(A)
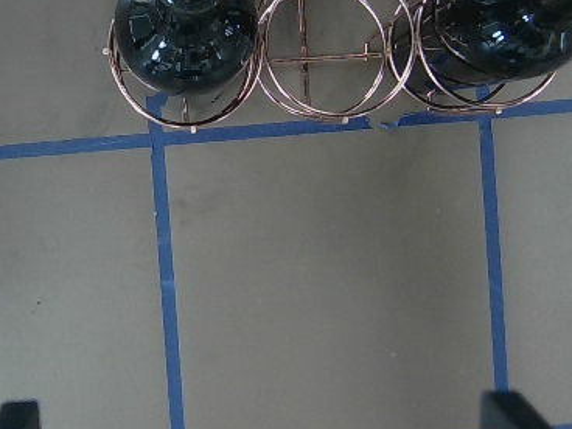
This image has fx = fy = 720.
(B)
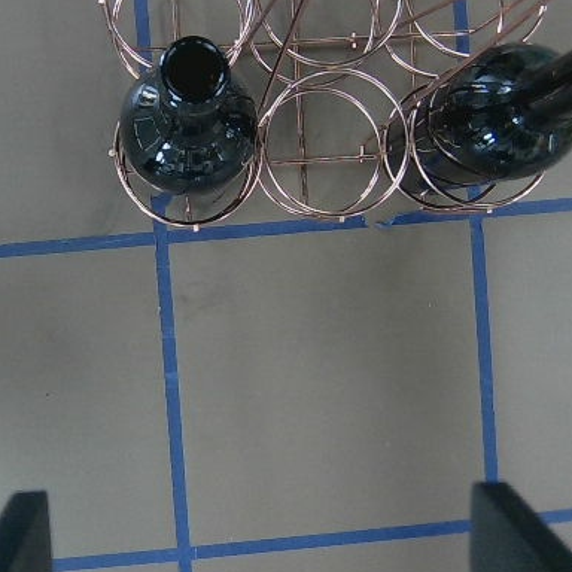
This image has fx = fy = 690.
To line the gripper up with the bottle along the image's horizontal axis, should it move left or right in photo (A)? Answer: left
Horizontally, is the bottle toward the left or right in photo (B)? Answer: left
